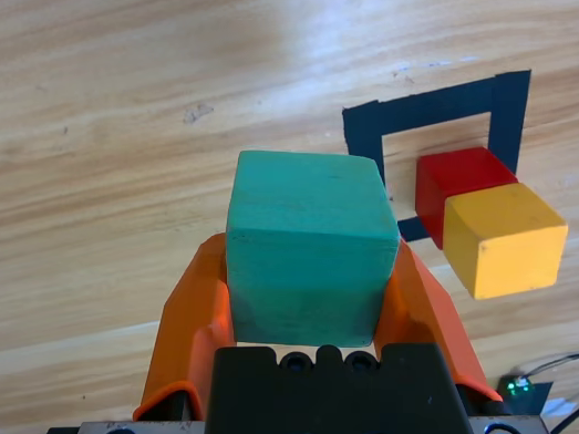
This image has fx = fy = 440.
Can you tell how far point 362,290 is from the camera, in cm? 11.3 cm
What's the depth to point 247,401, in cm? 7.0 cm
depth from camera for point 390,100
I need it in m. 0.239 m
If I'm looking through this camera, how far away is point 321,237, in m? 0.103 m
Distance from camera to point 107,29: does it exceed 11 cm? Yes
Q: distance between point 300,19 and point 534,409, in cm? 43.0 cm
